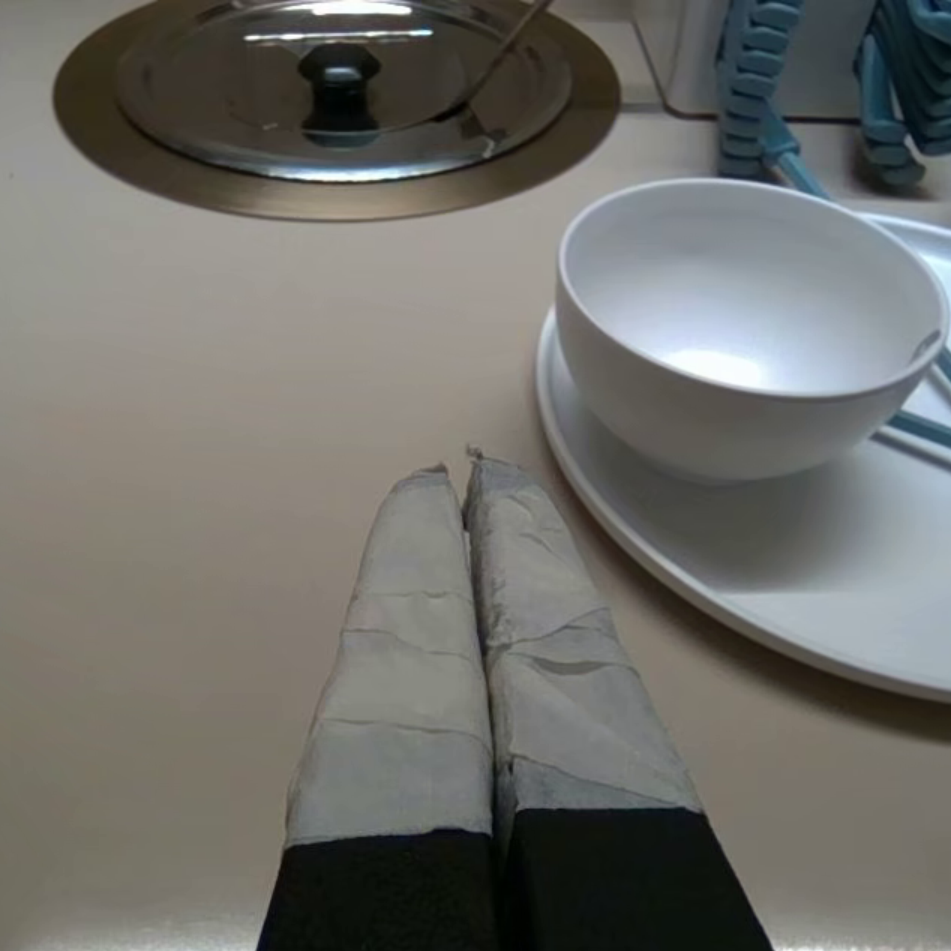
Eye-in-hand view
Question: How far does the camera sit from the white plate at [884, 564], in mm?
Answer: 301 mm from the camera.

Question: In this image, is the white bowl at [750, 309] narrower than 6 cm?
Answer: no

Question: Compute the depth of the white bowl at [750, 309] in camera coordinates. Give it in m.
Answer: Around 0.337 m.

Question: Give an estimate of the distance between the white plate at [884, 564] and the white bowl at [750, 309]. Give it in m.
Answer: They're about 0.098 m apart.

